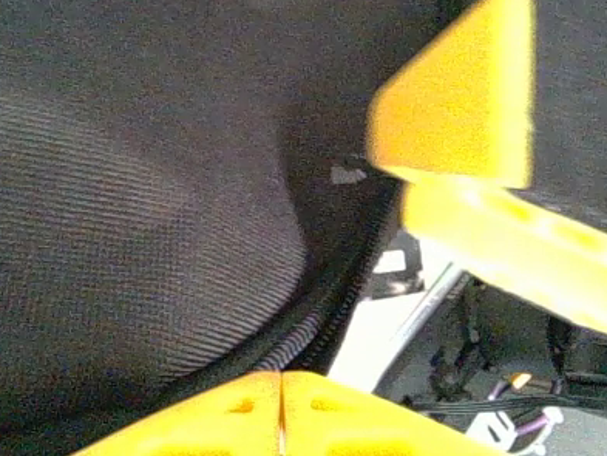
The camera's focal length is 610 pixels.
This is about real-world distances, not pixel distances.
Between pixel (493,396) and pixel (183,425), the distance is 37 centimetres.
Checking pixel (572,74) against pixel (508,418), the farther from the camera turns out to be pixel (508,418).
Pixel (570,282) lies at roughly 15 centimetres from the camera.
Along the camera's viewing axis, pixel (464,59) is 9 centimetres out.
The additional distance from the camera to pixel (444,308), beyond pixel (183,425), is 31 centimetres.
Relative to the camera, pixel (493,396) sits at a depth of 41 centimetres.
